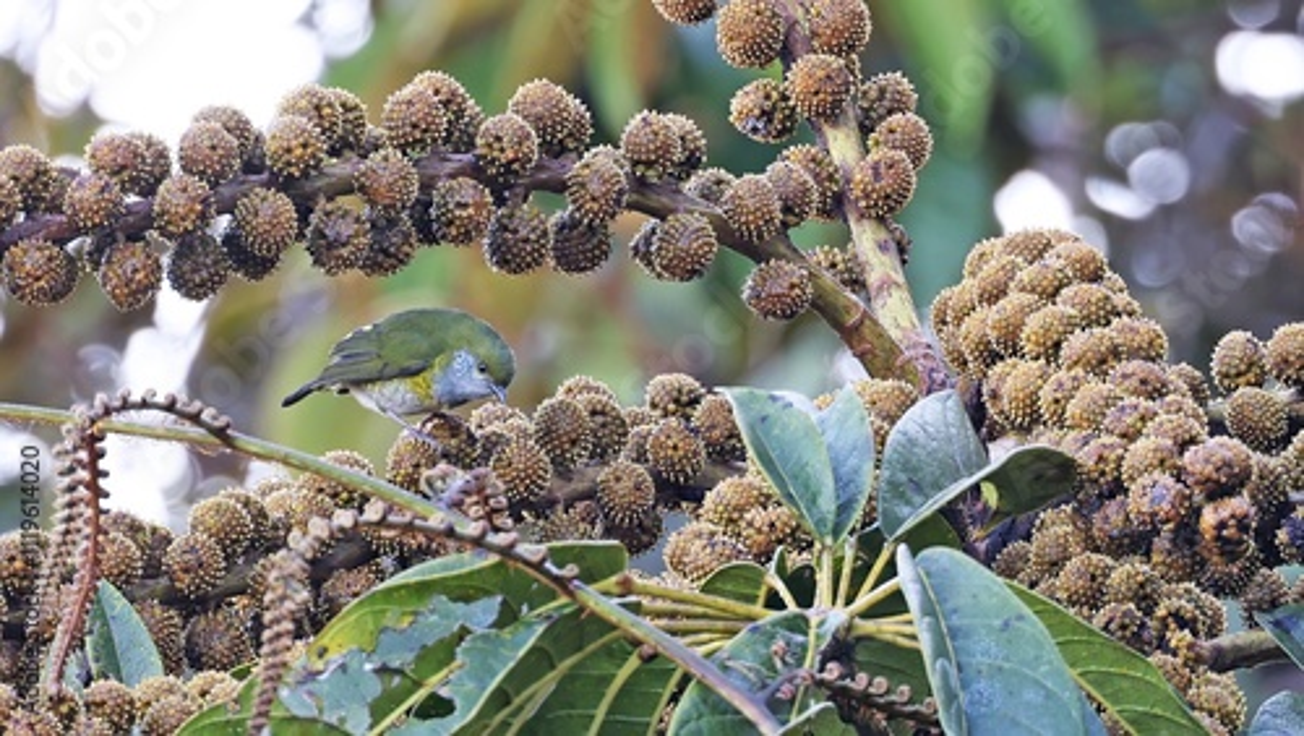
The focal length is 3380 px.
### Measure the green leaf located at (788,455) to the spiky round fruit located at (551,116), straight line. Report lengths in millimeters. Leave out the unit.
245

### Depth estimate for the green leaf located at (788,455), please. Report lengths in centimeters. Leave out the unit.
129.2

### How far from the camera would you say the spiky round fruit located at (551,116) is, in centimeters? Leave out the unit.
146.6

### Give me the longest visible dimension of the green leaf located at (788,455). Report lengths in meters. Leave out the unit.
0.064

